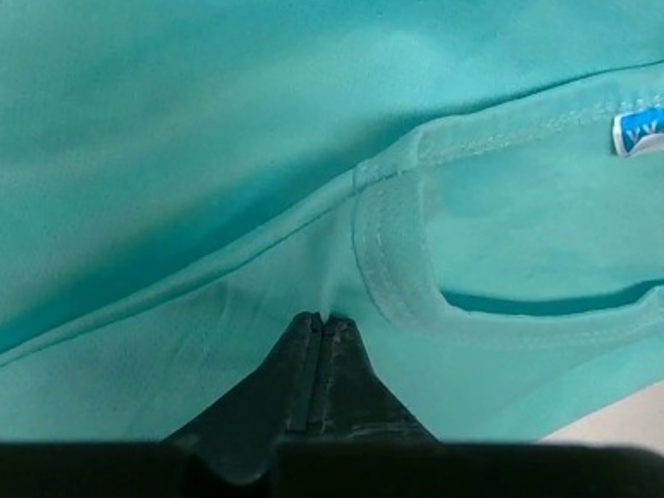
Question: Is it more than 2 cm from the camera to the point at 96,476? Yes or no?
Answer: yes

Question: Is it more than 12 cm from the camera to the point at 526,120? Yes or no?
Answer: yes

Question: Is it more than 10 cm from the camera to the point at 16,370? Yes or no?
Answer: yes

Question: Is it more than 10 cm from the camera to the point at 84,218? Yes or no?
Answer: yes

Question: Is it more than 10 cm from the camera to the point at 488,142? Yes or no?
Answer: yes

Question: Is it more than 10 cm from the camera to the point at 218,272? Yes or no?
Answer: yes

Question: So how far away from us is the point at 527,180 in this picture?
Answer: Along the camera's viewing axis, the point at 527,180 is 19.3 cm out.

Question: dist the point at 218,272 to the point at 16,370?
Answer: The point at 16,370 lies at a distance from the point at 218,272 of about 6.0 cm.

